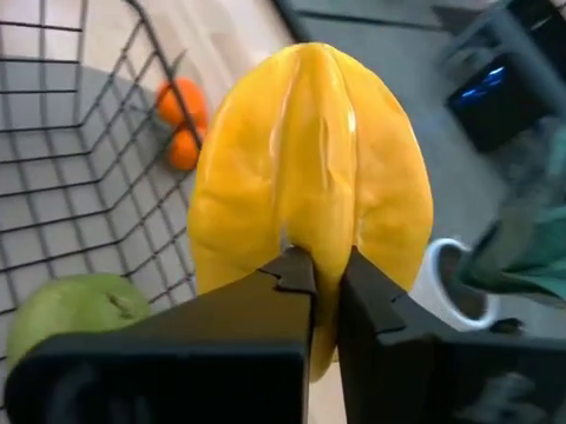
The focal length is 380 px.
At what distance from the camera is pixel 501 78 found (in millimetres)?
2435

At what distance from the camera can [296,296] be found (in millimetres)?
65

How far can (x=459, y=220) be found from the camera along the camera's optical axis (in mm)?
2081

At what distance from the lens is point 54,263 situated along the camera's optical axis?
0.281 metres

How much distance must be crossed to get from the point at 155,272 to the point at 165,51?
0.279m

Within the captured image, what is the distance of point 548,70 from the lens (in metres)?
2.351

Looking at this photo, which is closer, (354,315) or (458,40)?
(354,315)

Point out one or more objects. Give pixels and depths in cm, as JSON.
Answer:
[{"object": "ridge", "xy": [309, 230], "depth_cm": 9.3}]

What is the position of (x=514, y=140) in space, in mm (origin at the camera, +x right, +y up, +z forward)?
(1698, 523, 2844)

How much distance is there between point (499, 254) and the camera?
32.9 centimetres

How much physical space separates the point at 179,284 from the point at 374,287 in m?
0.263

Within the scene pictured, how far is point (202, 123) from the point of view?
34.5cm

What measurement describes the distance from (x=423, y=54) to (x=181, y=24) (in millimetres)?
2888

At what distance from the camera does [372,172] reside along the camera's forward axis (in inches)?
4.14

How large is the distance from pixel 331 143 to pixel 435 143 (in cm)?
247.1

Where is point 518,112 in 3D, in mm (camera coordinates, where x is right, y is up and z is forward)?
(1453, 616, 2395)

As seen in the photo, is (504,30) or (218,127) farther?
(504,30)
